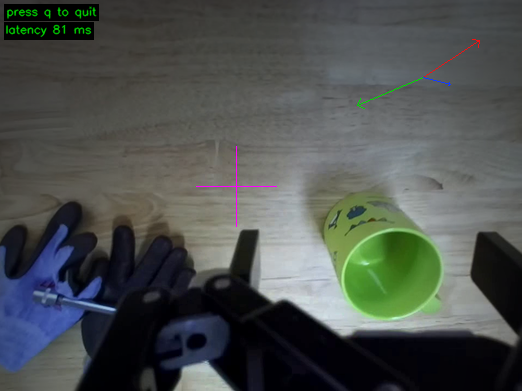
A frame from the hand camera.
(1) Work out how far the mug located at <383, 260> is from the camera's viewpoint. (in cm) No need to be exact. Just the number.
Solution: 40
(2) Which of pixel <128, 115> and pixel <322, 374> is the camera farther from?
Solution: pixel <128, 115>
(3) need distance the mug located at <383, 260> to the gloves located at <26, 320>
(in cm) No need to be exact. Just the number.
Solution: 36
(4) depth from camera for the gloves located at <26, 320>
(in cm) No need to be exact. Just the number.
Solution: 41
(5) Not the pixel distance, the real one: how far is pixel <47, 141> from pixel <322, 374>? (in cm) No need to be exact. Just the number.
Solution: 37
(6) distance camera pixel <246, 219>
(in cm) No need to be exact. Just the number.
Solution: 40
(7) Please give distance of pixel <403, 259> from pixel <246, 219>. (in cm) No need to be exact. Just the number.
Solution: 16
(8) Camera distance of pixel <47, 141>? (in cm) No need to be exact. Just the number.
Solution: 37
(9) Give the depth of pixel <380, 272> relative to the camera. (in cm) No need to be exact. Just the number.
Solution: 39
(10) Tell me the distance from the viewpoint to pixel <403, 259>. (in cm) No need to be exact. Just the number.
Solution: 37
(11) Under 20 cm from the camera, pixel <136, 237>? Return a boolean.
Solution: false
